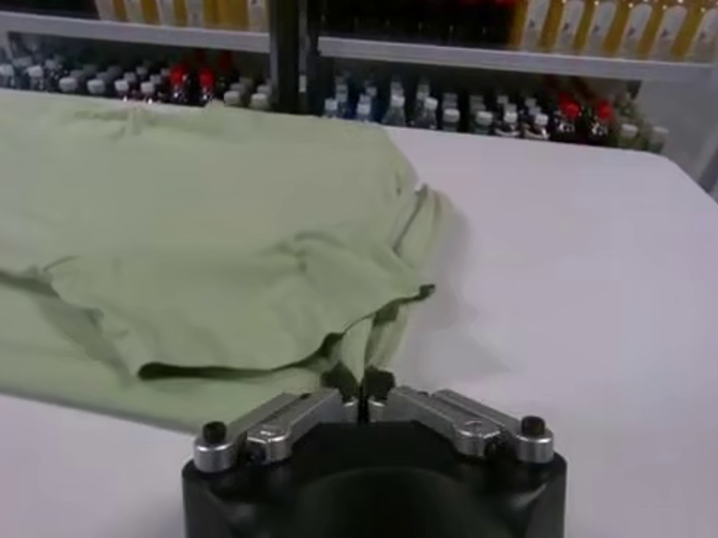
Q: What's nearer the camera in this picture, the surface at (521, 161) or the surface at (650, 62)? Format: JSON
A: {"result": "surface at (521, 161)"}
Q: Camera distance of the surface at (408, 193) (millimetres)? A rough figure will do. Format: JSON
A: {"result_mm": 365}
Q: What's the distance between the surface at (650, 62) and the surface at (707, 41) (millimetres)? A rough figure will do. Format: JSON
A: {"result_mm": 122}
